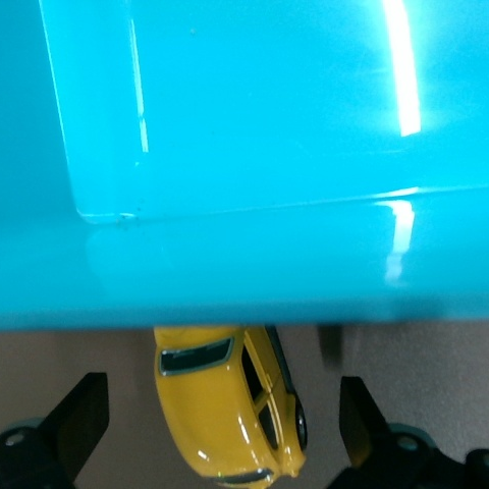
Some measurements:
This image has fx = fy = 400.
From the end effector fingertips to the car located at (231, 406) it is 2.6 centimetres.
